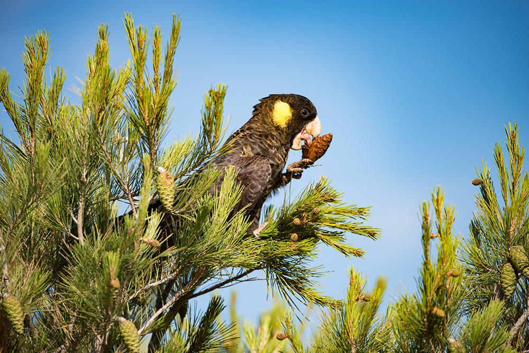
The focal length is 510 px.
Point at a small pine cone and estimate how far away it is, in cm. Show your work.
Position in the image: (508, 280)
Edges: (507, 262), (508, 298)
Size in pixels = √((508 - 507)² + (298 - 262)²) = 36 px
Physical size ≈ 6.1 cm
Distance = focal length × physical size / size in pixels = 510 × 6.1 / 36 = 86.4 cm
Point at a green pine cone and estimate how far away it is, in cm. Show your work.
Position in the image: (166, 189)
Edges: (164, 171), (169, 209)
Size in pixels = √((169 - 164)² + (209 - 171)²) = 38 px
Physical size ≈ 5.8 cm
Distance = focal length × physical size / size in pixels = 510 × 5.8 / 38 = 77.8 cm
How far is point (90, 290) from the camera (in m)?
0.752
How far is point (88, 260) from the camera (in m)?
0.766
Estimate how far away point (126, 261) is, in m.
0.759
